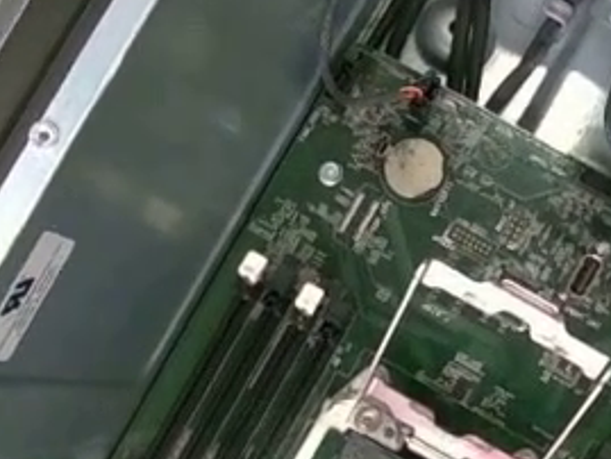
<question>Can you tell me which is farther away, the spot at column 107, row 5 or the spot at column 437, row 421?
A: the spot at column 437, row 421
B: the spot at column 107, row 5</question>
<answer>A: the spot at column 437, row 421</answer>
<question>Is the spot at column 332, row 110 in excess of 0.55 m from the lens?
A: No
B: Yes</question>
<answer>A: No</answer>
<question>Distance of the spot at column 332, row 110 relative to the spot at column 350, row 196?
A: 0.003 m
B: 0.014 m
C: 0.030 m
D: 0.006 m</question>
<answer>C: 0.030 m</answer>
<question>What's the range from the camera to the spot at column 350, row 196?
A: 0.674 m
B: 0.203 m
C: 0.303 m
D: 0.452 m</question>
<answer>C: 0.303 m</answer>
<question>distance from camera to the spot at column 489, row 244?
A: 0.294 m
B: 0.807 m
C: 0.487 m
D: 1.338 m</question>
<answer>A: 0.294 m</answer>
